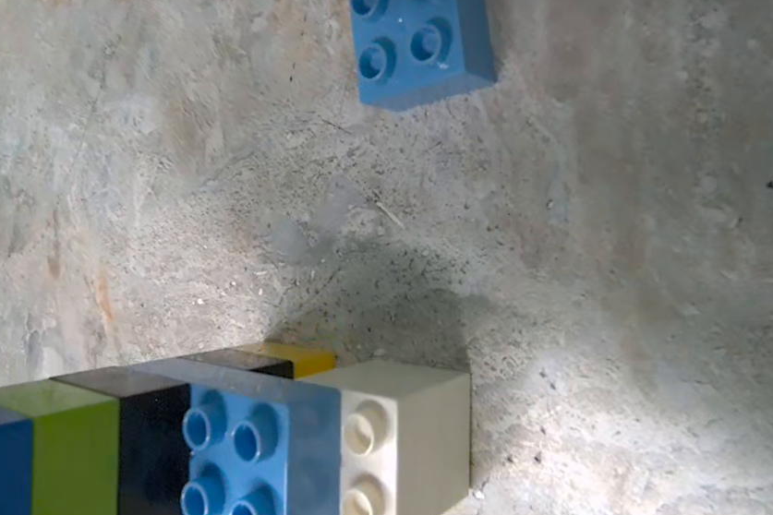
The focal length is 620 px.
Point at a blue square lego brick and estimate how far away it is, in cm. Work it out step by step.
Location: (421, 39)
Opposite edges: (353, 34), (486, 15)
Span in the image = √((486 - 353)² + (34 - 15)²) = 134 px
True span ≈ 3.4 cm
Depth = focal length · true span / span in the image = 620 · 3.4 / 134 = 15.7 cm
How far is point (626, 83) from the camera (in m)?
0.14
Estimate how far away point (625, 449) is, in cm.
14.8
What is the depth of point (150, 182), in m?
0.24
